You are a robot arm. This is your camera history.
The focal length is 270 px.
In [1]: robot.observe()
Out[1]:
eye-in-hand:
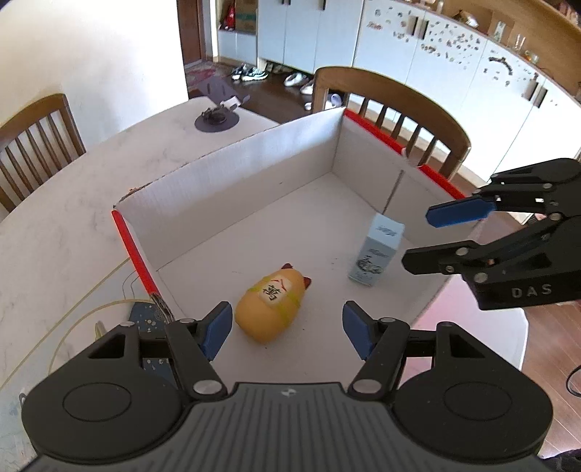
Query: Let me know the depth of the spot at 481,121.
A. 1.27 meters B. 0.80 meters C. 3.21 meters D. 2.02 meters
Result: A.
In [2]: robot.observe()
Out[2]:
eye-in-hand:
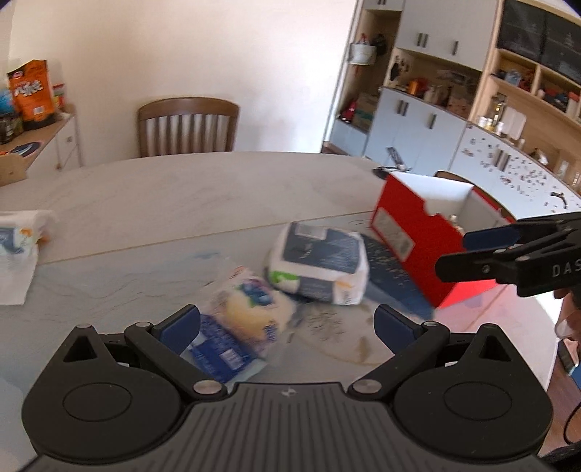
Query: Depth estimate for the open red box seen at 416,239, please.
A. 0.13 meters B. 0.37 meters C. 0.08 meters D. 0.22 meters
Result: B.
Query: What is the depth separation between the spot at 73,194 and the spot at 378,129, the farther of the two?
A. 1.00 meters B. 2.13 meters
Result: B.
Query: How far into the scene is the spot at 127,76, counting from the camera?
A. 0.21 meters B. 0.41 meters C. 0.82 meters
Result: C.
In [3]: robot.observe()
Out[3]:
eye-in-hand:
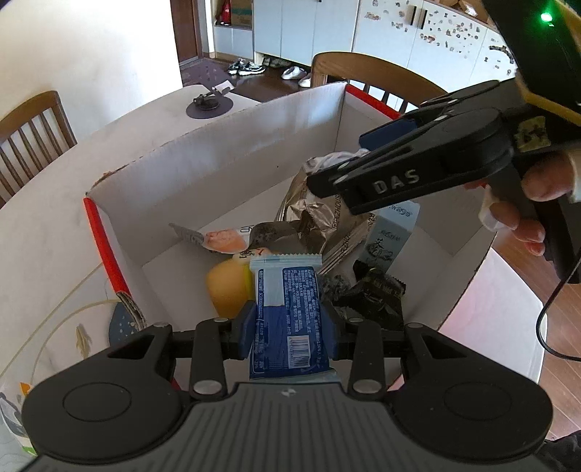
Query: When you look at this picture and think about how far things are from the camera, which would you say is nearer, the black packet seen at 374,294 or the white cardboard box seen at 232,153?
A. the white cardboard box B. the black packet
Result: B.
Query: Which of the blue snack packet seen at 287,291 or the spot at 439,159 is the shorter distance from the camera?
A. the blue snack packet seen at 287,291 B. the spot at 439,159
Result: B.
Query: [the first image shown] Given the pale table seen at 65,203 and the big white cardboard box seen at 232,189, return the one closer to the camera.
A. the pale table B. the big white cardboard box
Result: B.
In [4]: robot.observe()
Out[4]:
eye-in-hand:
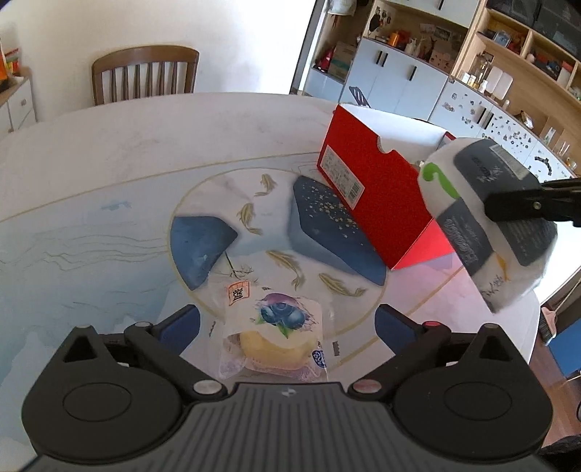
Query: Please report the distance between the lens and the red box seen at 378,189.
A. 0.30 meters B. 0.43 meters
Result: A.
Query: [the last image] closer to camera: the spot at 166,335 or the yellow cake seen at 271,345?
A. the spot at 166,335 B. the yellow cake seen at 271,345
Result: A.
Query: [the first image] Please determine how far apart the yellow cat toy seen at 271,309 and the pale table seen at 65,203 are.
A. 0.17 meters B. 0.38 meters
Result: B.
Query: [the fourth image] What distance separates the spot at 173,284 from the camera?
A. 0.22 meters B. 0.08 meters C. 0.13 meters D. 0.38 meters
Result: A.
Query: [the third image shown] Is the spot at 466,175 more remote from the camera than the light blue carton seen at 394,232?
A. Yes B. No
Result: B.
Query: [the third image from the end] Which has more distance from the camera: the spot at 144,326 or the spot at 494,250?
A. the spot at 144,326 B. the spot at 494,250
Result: B.
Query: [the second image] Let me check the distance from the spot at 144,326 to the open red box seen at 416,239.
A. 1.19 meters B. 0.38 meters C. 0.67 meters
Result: B.
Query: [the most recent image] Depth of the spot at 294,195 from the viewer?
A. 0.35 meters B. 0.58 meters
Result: A.
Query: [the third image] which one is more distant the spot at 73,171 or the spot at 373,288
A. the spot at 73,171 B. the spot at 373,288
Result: A.
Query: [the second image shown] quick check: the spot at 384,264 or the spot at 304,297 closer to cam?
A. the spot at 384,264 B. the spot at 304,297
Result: B.
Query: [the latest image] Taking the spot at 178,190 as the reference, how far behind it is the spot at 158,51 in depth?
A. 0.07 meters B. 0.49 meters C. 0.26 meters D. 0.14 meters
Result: B.
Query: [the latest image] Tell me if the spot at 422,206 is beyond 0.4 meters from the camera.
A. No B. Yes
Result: A.
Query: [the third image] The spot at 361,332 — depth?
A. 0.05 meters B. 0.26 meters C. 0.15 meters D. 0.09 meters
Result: D.
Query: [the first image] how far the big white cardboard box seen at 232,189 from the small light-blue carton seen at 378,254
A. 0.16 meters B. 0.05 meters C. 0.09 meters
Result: A.
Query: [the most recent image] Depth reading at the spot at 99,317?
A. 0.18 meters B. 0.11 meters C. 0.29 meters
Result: A.
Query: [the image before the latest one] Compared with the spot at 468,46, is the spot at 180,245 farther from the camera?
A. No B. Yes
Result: A.
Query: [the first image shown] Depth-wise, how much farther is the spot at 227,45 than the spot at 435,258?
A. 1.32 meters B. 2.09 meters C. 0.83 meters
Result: B.
